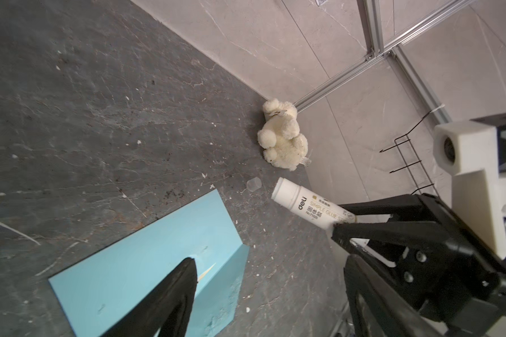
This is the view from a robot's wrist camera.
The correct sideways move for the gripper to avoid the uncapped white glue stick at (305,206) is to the left.
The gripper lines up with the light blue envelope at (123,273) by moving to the left.
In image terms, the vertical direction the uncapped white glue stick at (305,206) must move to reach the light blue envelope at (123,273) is down.
